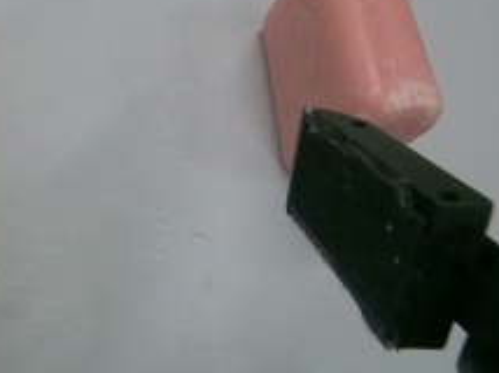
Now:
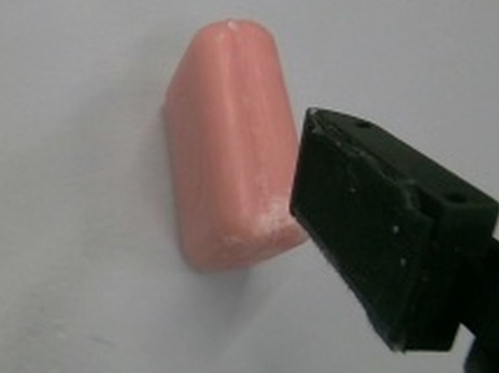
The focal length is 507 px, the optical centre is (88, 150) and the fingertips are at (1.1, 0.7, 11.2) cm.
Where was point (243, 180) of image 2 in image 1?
[372, 61]
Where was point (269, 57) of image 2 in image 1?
out of view
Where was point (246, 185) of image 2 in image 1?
[375, 66]
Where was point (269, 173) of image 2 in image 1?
[396, 58]
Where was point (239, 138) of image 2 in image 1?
[364, 27]
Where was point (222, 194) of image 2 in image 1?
[348, 76]
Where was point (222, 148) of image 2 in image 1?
[346, 36]
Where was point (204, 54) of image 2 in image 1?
out of view
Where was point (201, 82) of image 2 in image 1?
out of view
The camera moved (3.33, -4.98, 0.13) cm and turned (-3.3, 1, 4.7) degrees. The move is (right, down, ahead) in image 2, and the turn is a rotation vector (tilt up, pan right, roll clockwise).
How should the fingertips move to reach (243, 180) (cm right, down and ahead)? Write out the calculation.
In image 1: (372, 61)
Lens distortion: small
Without the rotation = (372, 61) rotated by (3.3, -1, -4.7) degrees = (355, 9)
Disparity in y = 9 - 180 = -171 px
Pixels from centre = 9 - 150 = -141 px
Depth = (focal length * move down - pixels from centre * move ahead) / disparity = (507 * (-4.98) - (-141) * 0.13) / (-171) = (-2524.86 - (-18.33)) / (-171) = -2506.53 / (-171) = 14.7 cm
Right of the camera = (x - centre x) * depth / focal length = (243 - 88) * 14.7 / 507 = 4.5 cm
Down from the camera = (y - centre y) * depth / focal length = (180 - 150) * 14.7 / 507 = 0.9 cm
From the fingertips = (right, down, depth) - fingertips = (4.5, 0.9, 14.7) - (1.1, 0.7, 11.2) = (3.4, 0.2, 3.5) cm
Would closing now pinch that exact spot? no
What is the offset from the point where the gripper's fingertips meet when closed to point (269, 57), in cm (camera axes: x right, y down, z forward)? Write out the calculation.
In image 1: out of view, so can't triangulate
Depth ≈ 16.3 cm
Right of the camera = (x - centre x) * depth / focal length = (269 - 88) * 16.3 / 507 = 5.8 cm
Down from the camera = (y - centre y) * depth / focal length = (57 - 150) * 16.3 / 507 = -3.0 cm
From the fingertips = (right, down, depth) - fingertips = (5.8, -3.0, 16.3) - (1.1, 0.7, 11.2) = (4.7, -3.7, 5.1) cm
Would closing now pinch that exact spot? no
